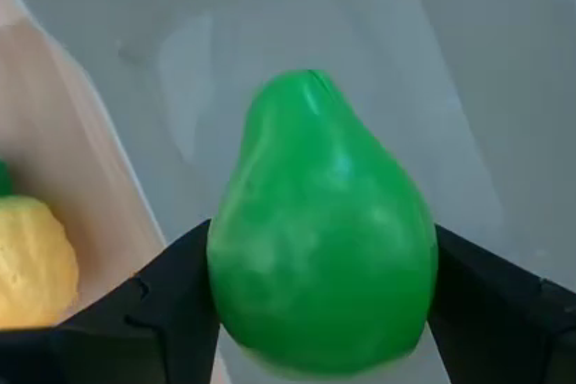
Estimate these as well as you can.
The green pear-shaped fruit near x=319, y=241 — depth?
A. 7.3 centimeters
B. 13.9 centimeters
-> A.
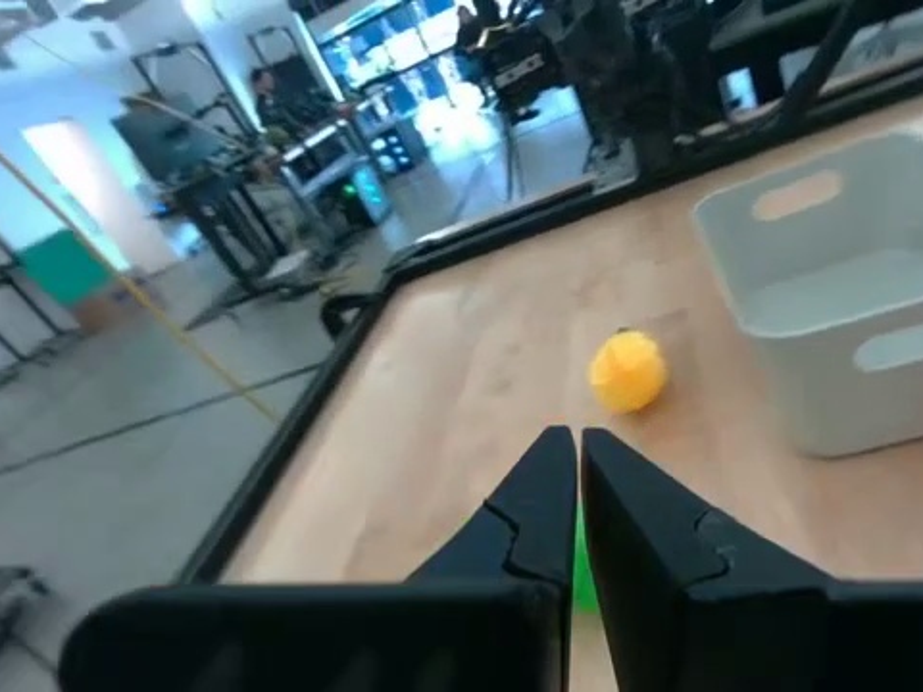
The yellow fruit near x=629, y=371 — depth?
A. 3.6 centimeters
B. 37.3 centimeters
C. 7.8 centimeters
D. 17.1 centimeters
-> B.
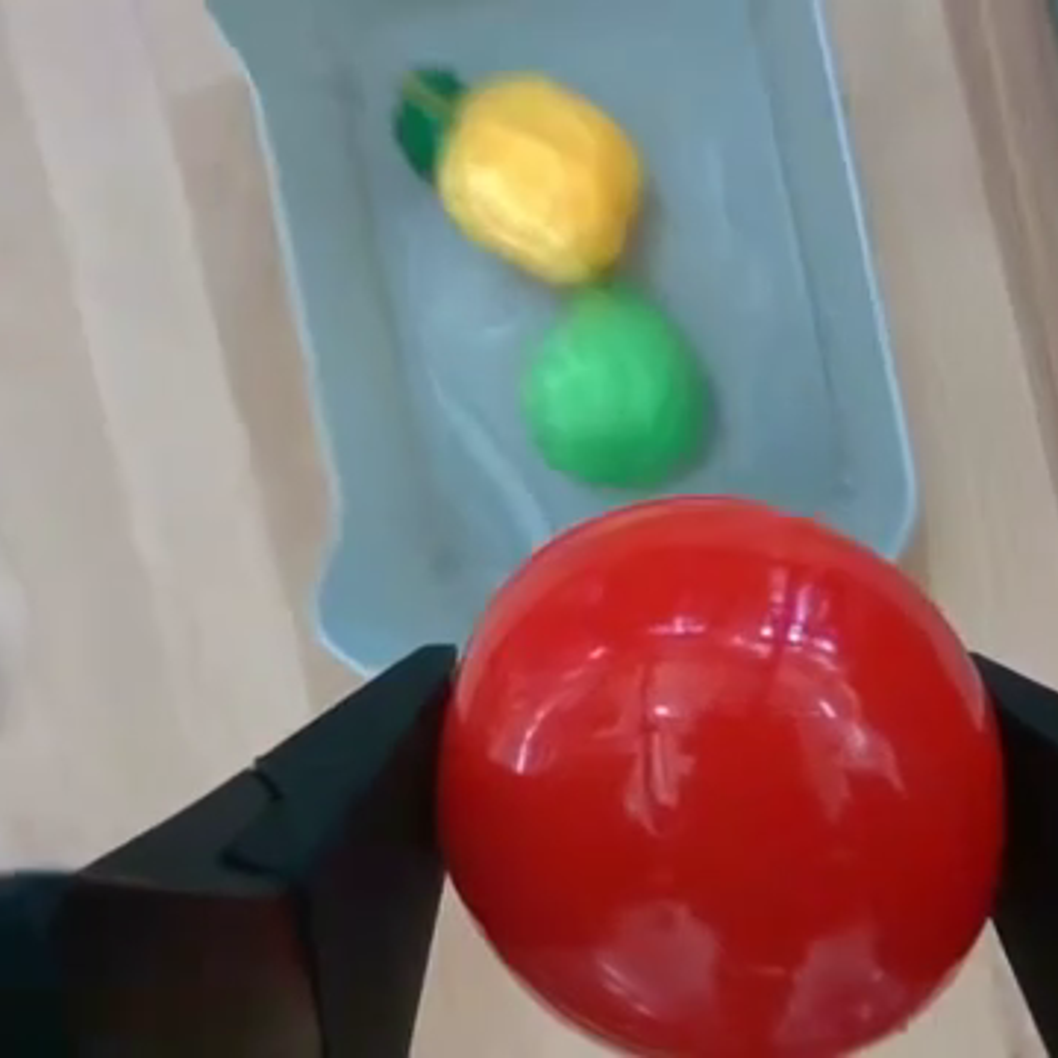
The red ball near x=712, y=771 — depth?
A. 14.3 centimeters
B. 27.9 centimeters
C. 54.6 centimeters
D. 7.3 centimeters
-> D.
